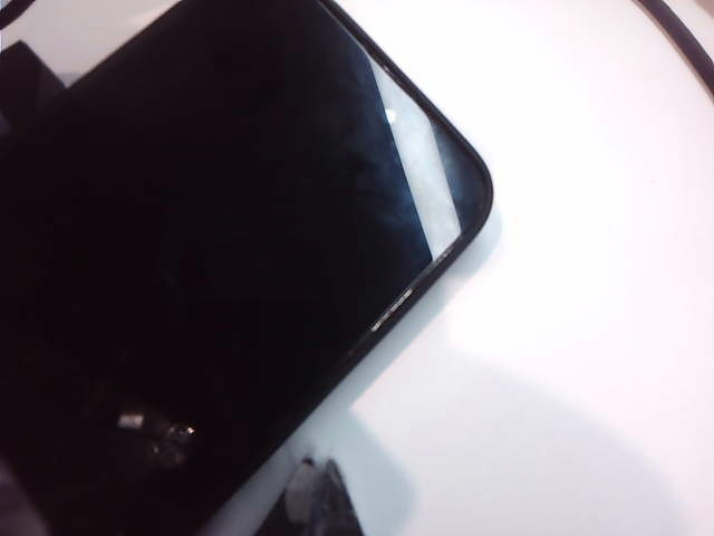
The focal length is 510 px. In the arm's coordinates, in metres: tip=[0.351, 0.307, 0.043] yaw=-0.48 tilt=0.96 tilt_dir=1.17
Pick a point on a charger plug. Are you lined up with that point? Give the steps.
Charger plug: at (302, 491)
Going straight down, the gripper lands at: (327, 465)
Error right in the image ~ 0.000 m
Error up in the image ~ -0.004 m
Image right, in the arm's axes = (cos(yaw), sin(yaw)) = (cos(-0.48), sin(-0.48)) = (0.887, -0.462)
Image up, in the arm's axes = (-sin(yaw), cos(yaw)) = (0.462, 0.887)
Move = error right * image right + error up * image up = 0.000 * (0.887, -0.462) + (-0.004) * (0.462, 0.887) = (-0.002, -0.004) m
Target = tip + move = (0.351, 0.307) + (-0.002, -0.004) = (0.349, 0.303) m
Distance to move = sqrt((-0.002)**2 + (-0.004)**2) = 0.004 m
Lined up (within 0.02 m)? 0.004 < 0.02, so yes
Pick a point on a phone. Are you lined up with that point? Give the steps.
Phone: at (200, 245)
Going straight down, the gripper lands at: (327, 465)
Error right in the image ~ -0.032 m
Error up in the image ~ 0.049 m
Image right, in the arm's axes = (cos(yaw), sin(yaw)) = (cos(-0.48), sin(-0.48)) = (0.887, -0.462)
Image up, in the arm's axes = (-sin(yaw), cos(yaw)) = (0.462, 0.887)
Move = error right * image right + error up * image up = -0.032 * (0.887, -0.462) + 0.049 * (0.462, 0.887) = (-0.006, 0.058) m
Target = tip + move = (0.351, 0.307) + (-0.006, 0.058) = (0.345, 0.365) m
Distance to move = sqrt((-0.006)**2 + 0.058**2) = 0.058 m
Lined up (within 0.02 m)? 0.058 >= 0.02, so no
